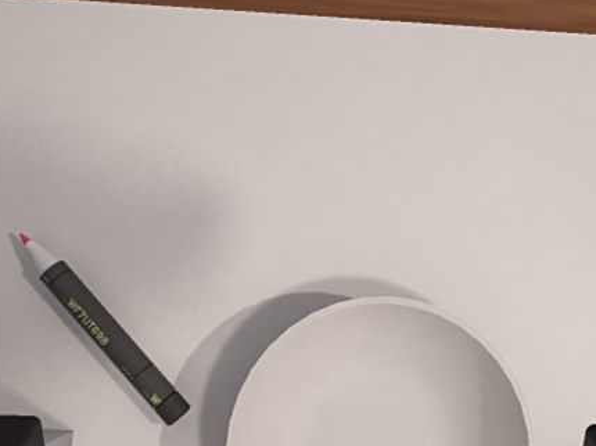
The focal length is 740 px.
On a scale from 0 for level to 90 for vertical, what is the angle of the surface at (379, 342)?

Around 38°

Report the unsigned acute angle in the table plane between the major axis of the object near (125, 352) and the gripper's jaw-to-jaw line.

Around 47°

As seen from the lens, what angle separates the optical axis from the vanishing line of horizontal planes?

Around 78°

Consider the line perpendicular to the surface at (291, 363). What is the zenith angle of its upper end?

Around 47°

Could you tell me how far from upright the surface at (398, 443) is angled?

Around 90°

